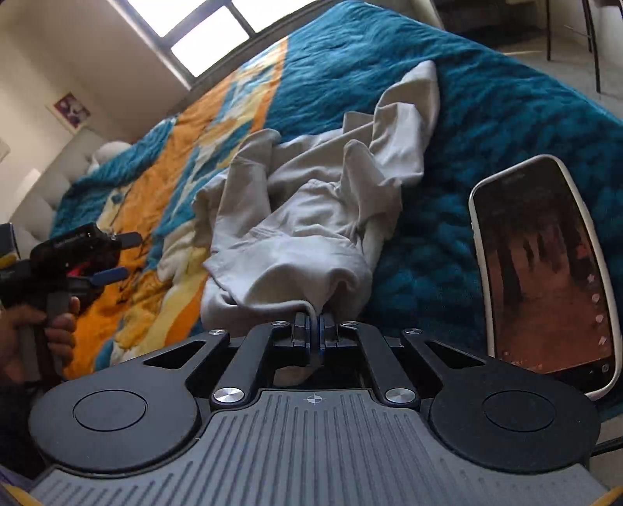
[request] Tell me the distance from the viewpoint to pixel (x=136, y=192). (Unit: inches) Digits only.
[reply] 42.7
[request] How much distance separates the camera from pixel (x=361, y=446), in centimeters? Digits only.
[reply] 4.2
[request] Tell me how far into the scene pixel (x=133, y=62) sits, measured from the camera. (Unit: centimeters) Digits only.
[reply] 169.4
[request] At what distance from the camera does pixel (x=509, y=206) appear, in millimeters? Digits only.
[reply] 161
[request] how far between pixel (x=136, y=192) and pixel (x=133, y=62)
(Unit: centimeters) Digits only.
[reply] 160.9
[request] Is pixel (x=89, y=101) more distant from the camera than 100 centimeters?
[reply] yes
